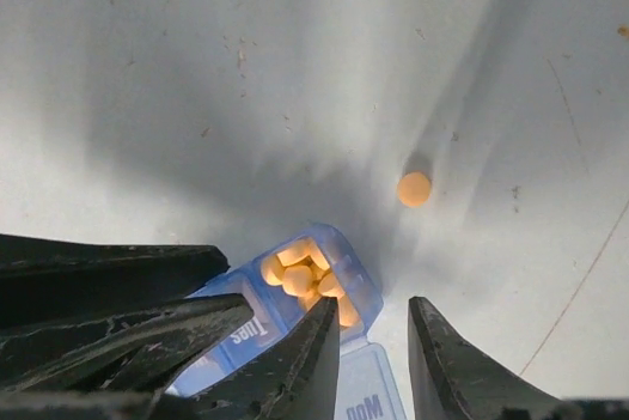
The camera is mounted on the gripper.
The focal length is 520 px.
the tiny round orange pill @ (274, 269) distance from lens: 0.167 m
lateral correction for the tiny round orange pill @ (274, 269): Left
